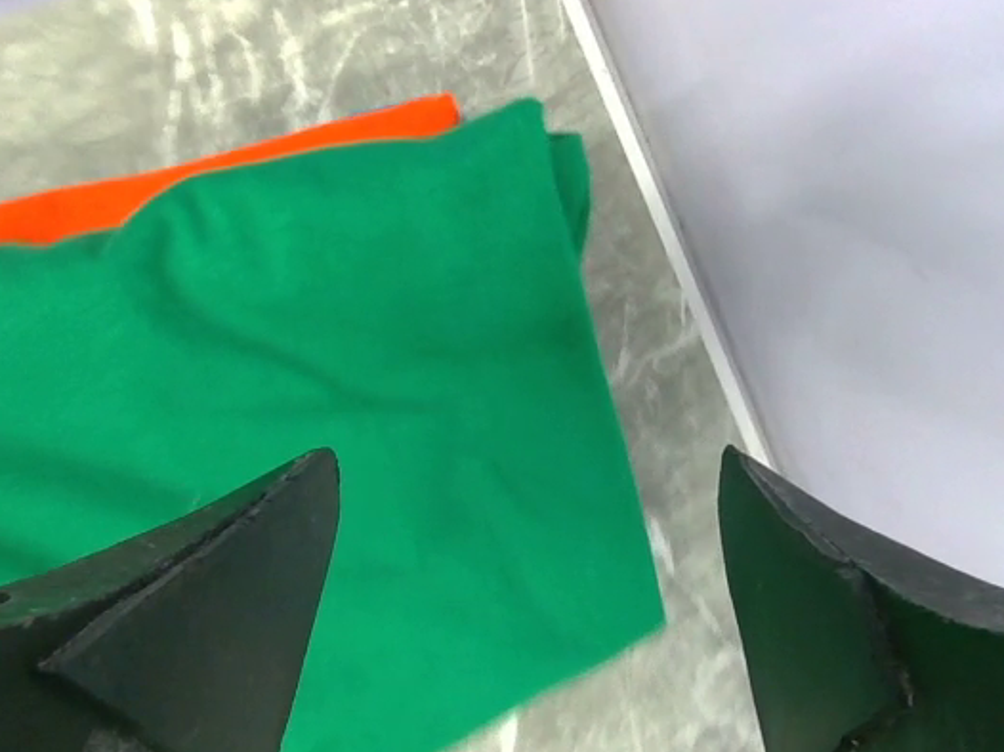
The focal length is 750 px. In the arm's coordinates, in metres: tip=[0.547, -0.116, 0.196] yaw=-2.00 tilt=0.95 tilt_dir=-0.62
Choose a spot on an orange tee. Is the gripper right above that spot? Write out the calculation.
Orange tee: pixel (21, 224)
Going straight down, the gripper lands at: (464, 447)
Offset right in the picture ≈ -0.138 m
Offset up in the picture ≈ 0.072 m
Picture right, in the arm's axes = (cos(yaw), sin(yaw)) = (cos(-2.00), sin(-2.00)) = (-0.416, -0.909)
Picture up, in the arm's axes = (-sin(yaw), cos(yaw)) = (0.909, -0.416)
Move = offset right · picture right + offset up · picture up = -0.138 · (-0.416, -0.909) + 0.072 · (0.909, -0.416) = (0.123, 0.095) m
New position = tip + move = (0.547, -0.116) + (0.123, 0.095) = (0.670, -0.021) m
Distance to move = √(0.123² + 0.095²) = 0.155 m
Lined up (within 0.02 m)? 0.155 ≥ 0.02, so no
